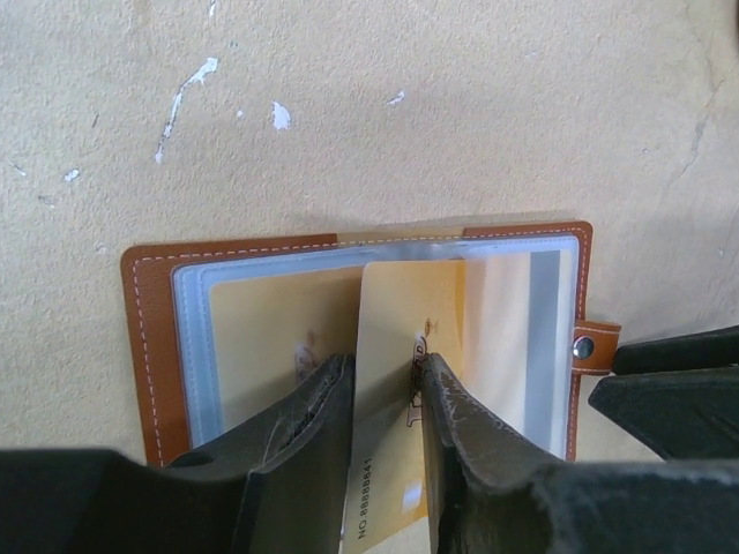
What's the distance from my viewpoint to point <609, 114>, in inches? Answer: About 7.4 in.
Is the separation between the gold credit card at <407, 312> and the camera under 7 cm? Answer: No.
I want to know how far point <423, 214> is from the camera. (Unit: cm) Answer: About 16.3 cm.
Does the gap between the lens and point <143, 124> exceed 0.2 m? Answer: No.
